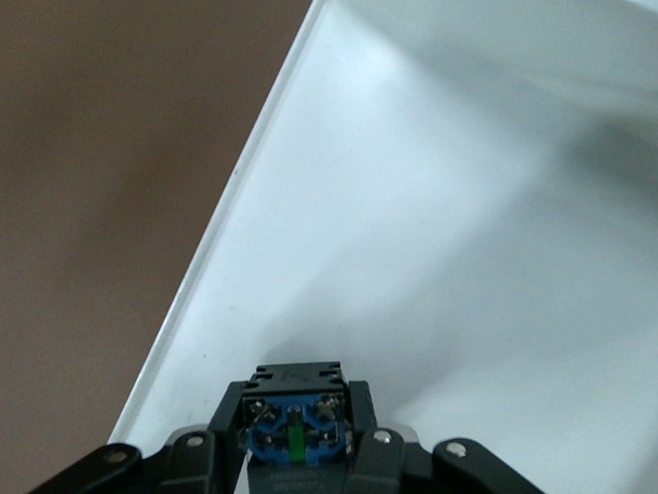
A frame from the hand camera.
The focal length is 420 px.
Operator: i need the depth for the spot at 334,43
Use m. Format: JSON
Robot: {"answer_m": 0.167}
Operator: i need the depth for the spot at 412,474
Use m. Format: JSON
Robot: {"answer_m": 0.106}
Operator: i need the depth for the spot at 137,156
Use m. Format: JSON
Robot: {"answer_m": 0.369}
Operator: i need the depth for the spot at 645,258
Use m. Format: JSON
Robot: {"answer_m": 0.164}
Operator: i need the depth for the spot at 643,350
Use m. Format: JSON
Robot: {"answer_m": 0.164}
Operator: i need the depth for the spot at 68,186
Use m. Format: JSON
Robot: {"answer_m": 0.375}
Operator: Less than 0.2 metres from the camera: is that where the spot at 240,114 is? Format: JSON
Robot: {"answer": false}
